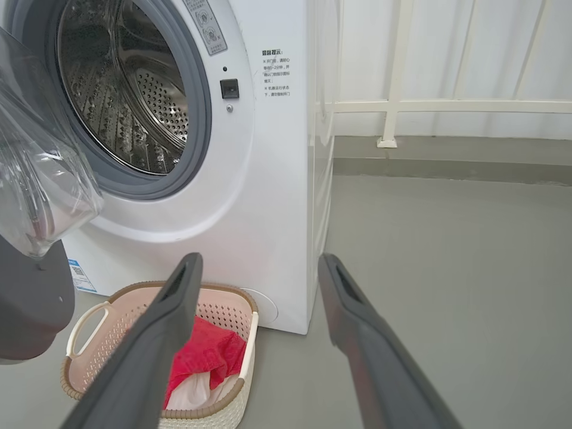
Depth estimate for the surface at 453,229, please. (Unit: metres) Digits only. 0.907
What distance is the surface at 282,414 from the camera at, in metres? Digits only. 0.459
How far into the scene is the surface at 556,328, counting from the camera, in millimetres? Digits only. 602
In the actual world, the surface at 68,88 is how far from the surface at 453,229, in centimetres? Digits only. 100.9
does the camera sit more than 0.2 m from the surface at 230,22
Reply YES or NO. YES.
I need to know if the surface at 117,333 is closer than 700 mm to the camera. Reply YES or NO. YES.
